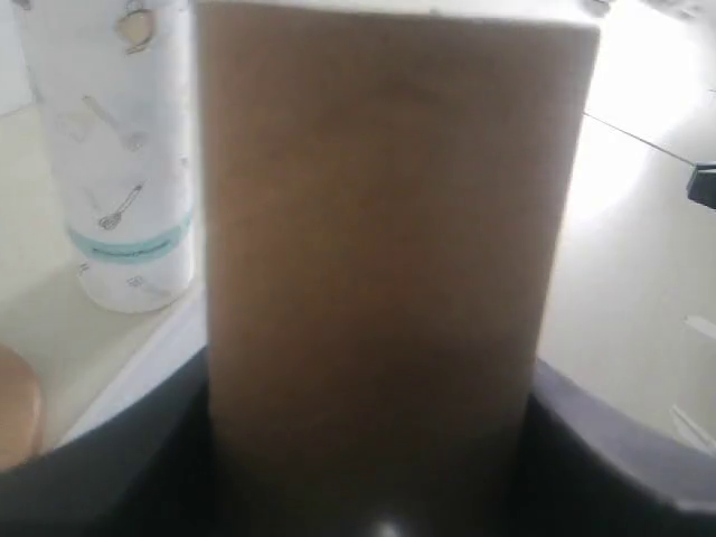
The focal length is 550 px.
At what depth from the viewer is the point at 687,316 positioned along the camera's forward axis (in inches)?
19.80

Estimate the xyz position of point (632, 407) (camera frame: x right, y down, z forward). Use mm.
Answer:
(210, 125, 422)

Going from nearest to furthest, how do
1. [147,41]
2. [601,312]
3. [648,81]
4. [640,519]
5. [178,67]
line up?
[640,519] < [147,41] < [178,67] < [601,312] < [648,81]

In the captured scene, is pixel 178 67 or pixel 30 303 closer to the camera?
pixel 178 67

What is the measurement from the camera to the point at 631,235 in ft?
1.876

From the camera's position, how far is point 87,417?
34.4 cm

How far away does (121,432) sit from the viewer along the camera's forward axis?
0.246 feet

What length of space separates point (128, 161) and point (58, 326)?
0.153m

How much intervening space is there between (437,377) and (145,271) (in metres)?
0.336

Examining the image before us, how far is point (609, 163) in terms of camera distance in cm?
65.9

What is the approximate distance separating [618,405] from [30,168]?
0.522 m

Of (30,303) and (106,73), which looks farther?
(30,303)

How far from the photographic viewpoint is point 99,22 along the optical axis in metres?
0.249

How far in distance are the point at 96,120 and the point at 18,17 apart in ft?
0.182

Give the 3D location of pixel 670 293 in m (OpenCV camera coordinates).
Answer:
(0.295, 0.047, 0.521)

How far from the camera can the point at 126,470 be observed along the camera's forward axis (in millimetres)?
66

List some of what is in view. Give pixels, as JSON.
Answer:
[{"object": "tube", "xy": [386, 247]}]

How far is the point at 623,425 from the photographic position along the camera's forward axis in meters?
0.078
